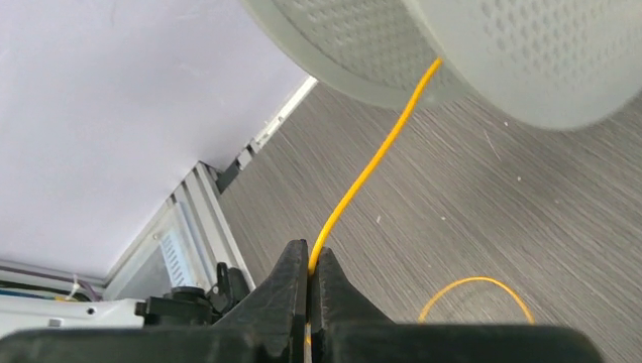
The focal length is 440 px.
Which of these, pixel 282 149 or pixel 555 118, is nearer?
pixel 555 118

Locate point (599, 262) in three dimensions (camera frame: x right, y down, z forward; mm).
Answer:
(203, 59, 314)

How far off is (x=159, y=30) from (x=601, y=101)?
531 millimetres

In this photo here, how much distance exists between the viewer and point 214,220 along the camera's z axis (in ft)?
2.022

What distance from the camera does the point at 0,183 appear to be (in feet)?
1.876

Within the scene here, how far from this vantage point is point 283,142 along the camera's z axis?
23.01 inches

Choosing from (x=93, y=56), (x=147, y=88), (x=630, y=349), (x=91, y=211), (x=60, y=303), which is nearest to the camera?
(x=630, y=349)

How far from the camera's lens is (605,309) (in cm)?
30.1

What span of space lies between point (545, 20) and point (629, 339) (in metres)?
0.280

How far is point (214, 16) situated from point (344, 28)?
0.469m

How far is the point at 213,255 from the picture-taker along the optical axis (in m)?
0.591

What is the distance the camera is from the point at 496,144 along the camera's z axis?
1.300ft

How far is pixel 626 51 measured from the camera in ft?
0.399

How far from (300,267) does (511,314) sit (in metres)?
0.281

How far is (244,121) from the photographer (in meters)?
0.682

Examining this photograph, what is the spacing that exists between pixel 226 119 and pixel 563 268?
0.498 metres

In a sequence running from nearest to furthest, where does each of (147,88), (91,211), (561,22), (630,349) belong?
(561,22) → (630,349) → (147,88) → (91,211)

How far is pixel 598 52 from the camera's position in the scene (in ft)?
0.380

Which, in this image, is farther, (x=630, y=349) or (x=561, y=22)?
(x=630, y=349)

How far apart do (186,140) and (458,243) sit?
43.9cm

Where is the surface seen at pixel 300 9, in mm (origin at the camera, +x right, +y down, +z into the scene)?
(-6, -53, 136)

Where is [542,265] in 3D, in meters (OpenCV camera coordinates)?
(0.173, 0.066, 0.336)

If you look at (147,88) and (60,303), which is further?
(147,88)
